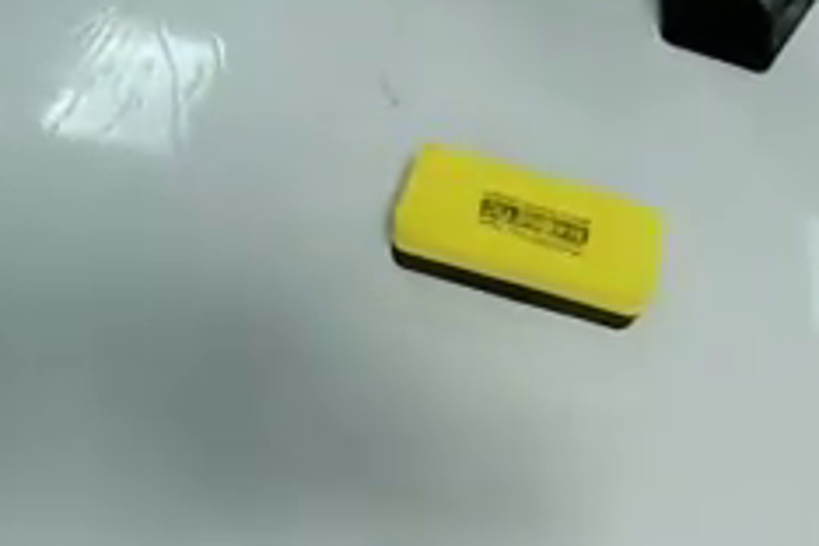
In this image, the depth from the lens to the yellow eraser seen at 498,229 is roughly 295mm.
